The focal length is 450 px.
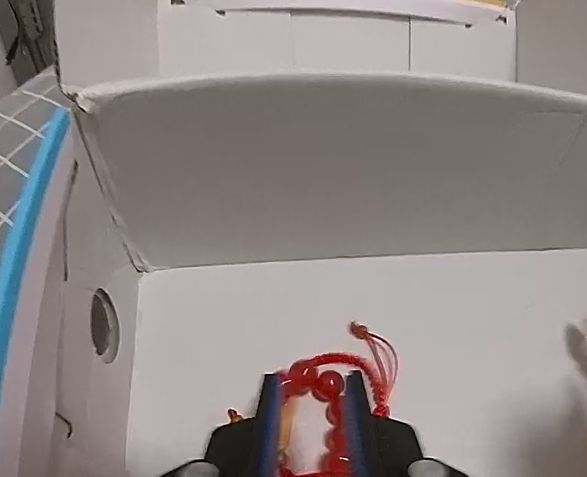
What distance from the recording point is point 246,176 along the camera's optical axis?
0.20m

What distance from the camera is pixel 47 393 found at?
11.8cm

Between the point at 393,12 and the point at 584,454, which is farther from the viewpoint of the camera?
the point at 393,12

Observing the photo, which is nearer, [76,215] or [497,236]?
[76,215]

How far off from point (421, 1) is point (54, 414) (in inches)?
16.63

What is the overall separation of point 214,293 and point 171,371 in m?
0.05

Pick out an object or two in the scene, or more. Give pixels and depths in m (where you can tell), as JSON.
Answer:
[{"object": "red beaded bracelet", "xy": [325, 388]}, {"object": "white cardboard box", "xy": [314, 169], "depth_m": 0.206}]

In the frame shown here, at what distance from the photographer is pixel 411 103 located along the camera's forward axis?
0.18 meters

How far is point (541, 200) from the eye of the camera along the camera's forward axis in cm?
23.3

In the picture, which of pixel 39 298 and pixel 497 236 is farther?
pixel 497 236

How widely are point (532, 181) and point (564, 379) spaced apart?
0.11 metres

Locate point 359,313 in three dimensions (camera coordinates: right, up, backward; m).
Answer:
(0.036, -0.040, -0.239)

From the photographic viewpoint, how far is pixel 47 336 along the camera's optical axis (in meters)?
0.13

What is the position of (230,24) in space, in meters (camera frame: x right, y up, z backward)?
(-0.056, 0.190, -0.364)

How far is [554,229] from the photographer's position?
0.833ft

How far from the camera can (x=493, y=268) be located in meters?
0.26

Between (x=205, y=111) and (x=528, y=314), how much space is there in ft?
0.69

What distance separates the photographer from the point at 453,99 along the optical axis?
0.589ft
